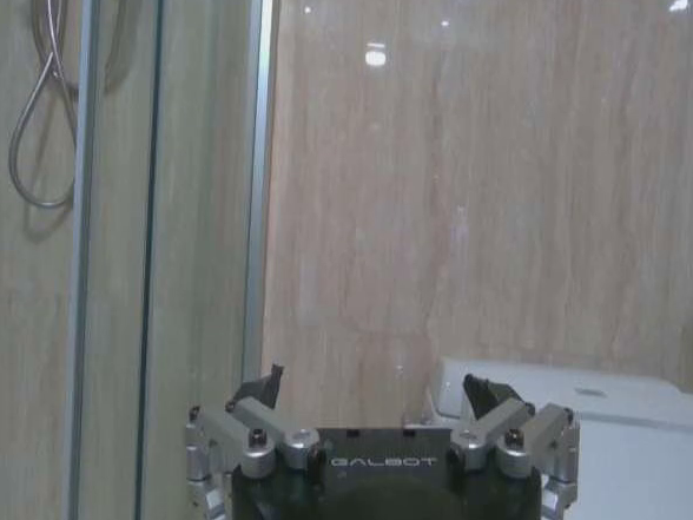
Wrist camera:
**Question:** I'd like the distance from the camera to the spot at pixel (541,125). Give it in mm. Number only.
**Answer:** 811

**Question:** How far is the spot at pixel (413,173) from where the picture was taken in mm? Number only.
**Answer:** 830

**Question:** Tell which is farther away: the spot at pixel (665,418) or the spot at pixel (420,152).
**Answer:** spot at pixel (420,152)

**Question:** Which is more close to camera, the spot at pixel (94,112) or the spot at pixel (508,28)?
**Answer:** spot at pixel (94,112)

**Question:** What depth would a depth sensor at the camera report for the spot at pixel (39,250) in mm? Number only.
**Answer:** 893

**Question:** distance the spot at pixel (39,250) and the spot at pixel (665,418)
Give it in mm. Number only.
**Answer:** 1201

